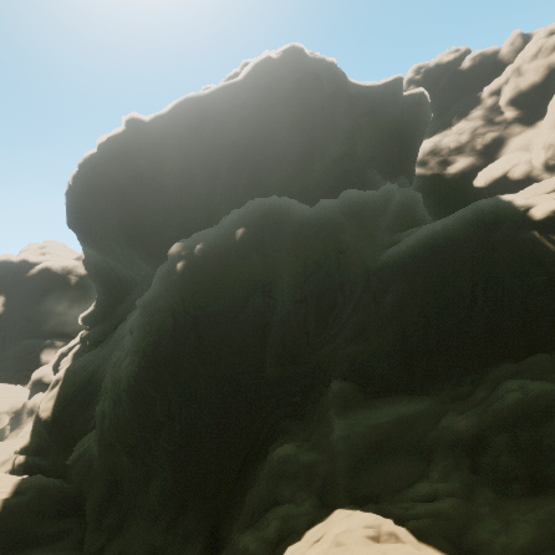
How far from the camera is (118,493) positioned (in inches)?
1172

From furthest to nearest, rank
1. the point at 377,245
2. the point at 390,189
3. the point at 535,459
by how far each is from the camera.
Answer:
1. the point at 390,189
2. the point at 377,245
3. the point at 535,459

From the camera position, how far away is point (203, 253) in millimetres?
24869

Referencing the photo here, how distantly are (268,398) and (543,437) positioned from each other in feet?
52.5

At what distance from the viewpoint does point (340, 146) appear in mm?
46781

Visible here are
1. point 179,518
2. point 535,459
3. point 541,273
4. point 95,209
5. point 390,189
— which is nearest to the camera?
point 535,459

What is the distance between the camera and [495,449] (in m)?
16.0

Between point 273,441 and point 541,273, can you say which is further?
point 273,441

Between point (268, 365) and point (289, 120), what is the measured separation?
28.7 meters

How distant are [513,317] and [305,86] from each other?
3315 cm

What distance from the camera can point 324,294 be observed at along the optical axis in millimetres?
24418

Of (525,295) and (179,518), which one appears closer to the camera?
(525,295)

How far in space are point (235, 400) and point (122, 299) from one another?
3521 centimetres

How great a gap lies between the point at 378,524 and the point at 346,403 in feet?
29.8

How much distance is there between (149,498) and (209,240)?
16.2 metres

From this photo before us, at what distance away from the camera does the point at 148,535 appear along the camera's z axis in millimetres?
25713

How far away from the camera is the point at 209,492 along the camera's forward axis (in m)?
25.9

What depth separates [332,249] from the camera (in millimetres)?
25557

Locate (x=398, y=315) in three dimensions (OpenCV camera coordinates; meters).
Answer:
(7.50, 2.25, 24.21)

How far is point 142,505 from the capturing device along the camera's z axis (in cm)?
2725

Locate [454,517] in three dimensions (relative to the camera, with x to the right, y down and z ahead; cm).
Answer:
(596, 792, 1363)

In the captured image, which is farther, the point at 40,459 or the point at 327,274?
the point at 40,459

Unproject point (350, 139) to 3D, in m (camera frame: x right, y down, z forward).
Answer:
(9.04, -17.09, 47.23)
